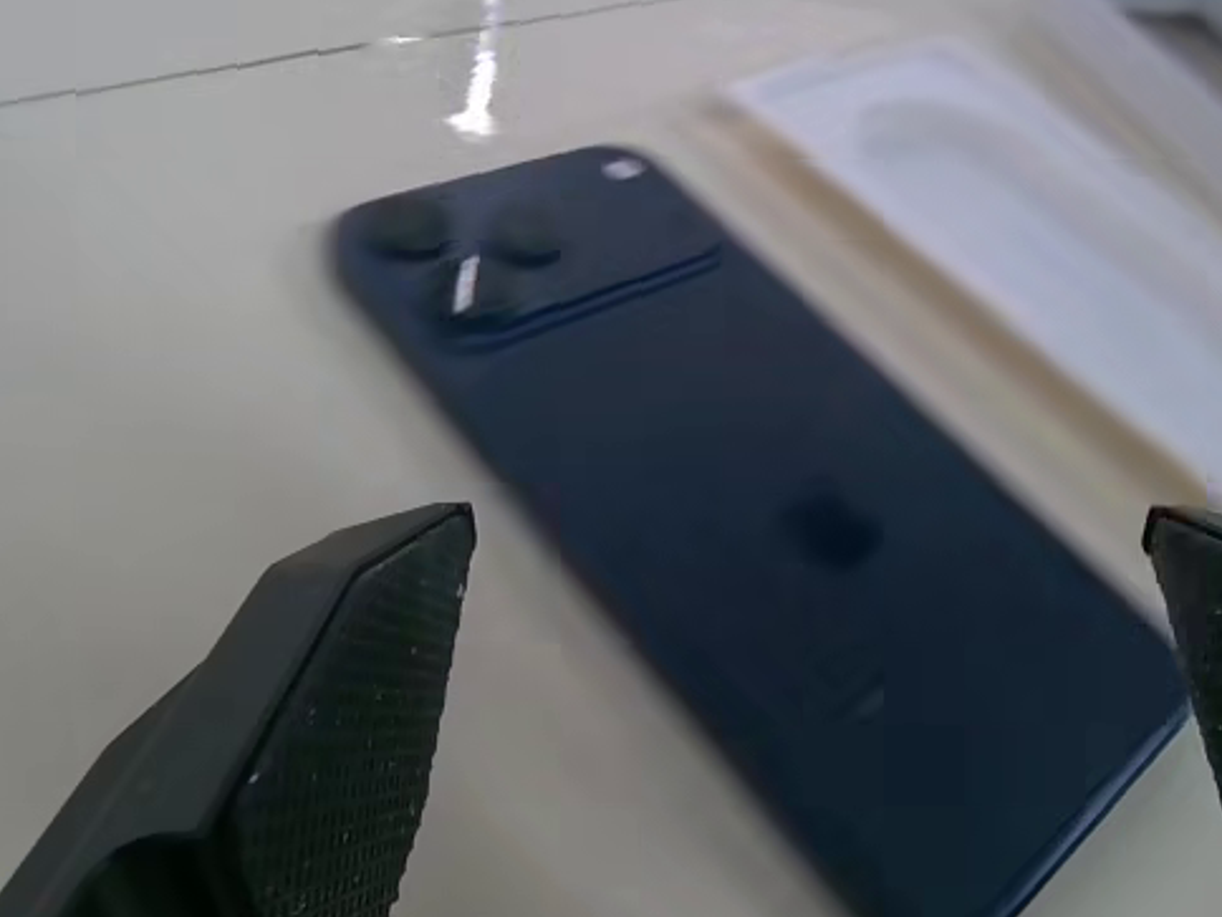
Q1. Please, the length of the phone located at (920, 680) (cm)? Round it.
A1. ~16cm

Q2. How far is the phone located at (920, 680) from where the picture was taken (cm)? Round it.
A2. ~15cm

